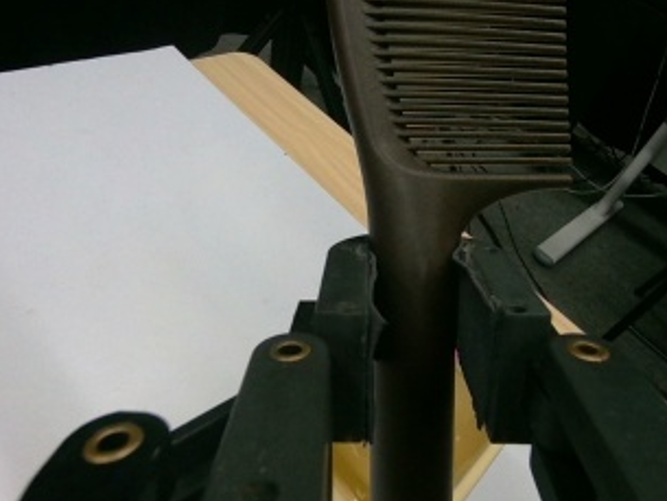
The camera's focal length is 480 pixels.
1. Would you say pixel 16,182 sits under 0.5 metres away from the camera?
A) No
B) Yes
B
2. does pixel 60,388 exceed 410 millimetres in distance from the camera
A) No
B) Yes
A
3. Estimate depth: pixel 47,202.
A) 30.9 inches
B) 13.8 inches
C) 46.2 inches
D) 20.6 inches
B
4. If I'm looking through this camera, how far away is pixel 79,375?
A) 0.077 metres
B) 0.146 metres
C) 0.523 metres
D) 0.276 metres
D
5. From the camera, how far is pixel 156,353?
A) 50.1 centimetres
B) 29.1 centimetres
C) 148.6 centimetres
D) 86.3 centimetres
B
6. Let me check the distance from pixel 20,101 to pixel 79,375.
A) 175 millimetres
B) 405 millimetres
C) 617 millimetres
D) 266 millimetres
D
